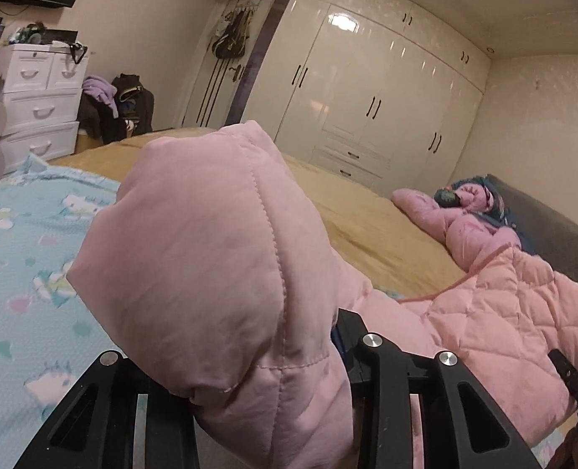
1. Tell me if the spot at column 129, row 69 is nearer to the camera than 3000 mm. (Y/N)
Y
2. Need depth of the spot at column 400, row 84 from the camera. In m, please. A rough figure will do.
Depth: 2.15 m.
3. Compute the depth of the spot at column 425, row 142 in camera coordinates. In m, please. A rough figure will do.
The depth is 2.40 m.
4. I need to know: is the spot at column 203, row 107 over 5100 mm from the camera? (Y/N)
N
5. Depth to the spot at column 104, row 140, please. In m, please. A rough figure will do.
Close to 1.17 m.
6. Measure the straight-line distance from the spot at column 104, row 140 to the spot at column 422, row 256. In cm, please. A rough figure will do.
My estimate is 176 cm.
